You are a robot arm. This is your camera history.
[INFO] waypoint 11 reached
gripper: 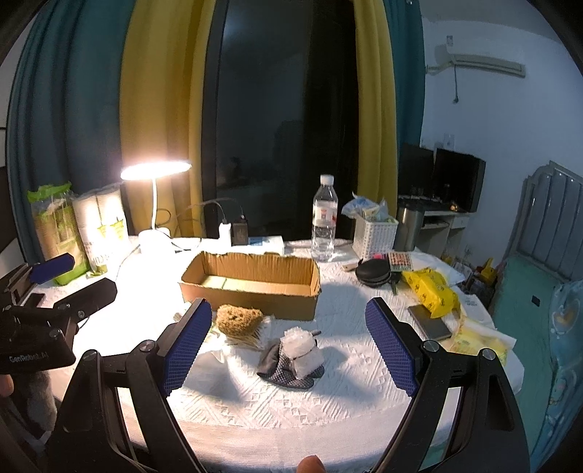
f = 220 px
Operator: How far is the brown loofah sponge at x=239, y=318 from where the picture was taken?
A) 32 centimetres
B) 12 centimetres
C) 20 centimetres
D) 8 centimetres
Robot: A) 32 centimetres
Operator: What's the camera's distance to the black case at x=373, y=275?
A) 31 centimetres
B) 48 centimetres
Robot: B) 48 centimetres
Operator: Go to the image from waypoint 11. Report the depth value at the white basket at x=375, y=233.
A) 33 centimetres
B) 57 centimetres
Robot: B) 57 centimetres
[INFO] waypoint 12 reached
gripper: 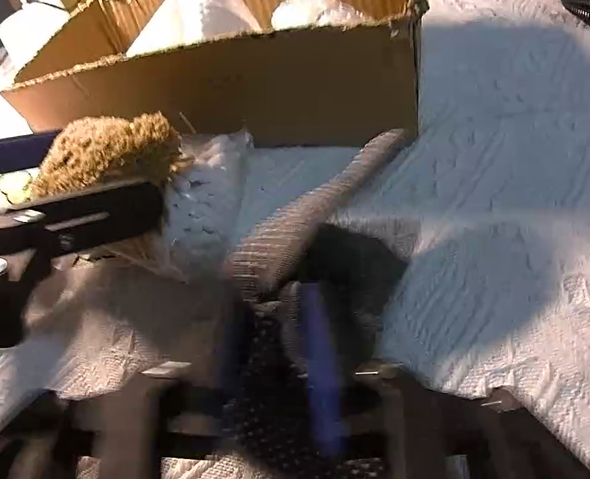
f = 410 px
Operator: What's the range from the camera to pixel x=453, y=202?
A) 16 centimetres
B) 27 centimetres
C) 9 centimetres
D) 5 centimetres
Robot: A) 16 centimetres
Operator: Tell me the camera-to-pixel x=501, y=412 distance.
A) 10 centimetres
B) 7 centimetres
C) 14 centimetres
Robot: B) 7 centimetres
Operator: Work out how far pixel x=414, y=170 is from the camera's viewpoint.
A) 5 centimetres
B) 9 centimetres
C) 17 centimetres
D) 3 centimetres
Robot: C) 17 centimetres
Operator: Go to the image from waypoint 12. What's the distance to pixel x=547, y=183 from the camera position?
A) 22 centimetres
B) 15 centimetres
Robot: B) 15 centimetres
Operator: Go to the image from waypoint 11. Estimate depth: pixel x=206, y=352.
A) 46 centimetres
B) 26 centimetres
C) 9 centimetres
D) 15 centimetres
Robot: B) 26 centimetres
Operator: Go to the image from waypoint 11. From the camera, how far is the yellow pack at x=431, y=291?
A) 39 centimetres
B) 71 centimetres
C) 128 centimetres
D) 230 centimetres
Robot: A) 39 centimetres
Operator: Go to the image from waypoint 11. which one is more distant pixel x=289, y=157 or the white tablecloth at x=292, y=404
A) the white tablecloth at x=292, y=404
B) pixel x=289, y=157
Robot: B) pixel x=289, y=157
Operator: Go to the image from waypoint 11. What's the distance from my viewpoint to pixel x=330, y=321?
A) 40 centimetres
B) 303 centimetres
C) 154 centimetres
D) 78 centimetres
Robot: A) 40 centimetres
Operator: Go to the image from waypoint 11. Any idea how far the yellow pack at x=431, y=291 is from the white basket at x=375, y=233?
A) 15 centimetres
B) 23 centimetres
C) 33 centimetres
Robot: B) 23 centimetres
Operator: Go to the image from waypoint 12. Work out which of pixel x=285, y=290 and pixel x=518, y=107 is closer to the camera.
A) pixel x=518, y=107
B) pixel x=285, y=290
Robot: B) pixel x=285, y=290
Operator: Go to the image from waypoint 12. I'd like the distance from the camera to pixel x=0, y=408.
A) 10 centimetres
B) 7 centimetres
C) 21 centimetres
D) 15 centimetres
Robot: D) 15 centimetres
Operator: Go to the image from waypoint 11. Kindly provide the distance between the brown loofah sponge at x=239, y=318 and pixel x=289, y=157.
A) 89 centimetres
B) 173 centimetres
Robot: A) 89 centimetres
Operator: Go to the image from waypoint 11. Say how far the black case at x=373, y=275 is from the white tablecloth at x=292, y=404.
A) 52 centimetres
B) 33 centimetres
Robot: B) 33 centimetres
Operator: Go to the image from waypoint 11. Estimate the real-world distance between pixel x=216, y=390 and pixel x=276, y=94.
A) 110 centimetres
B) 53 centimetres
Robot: A) 110 centimetres
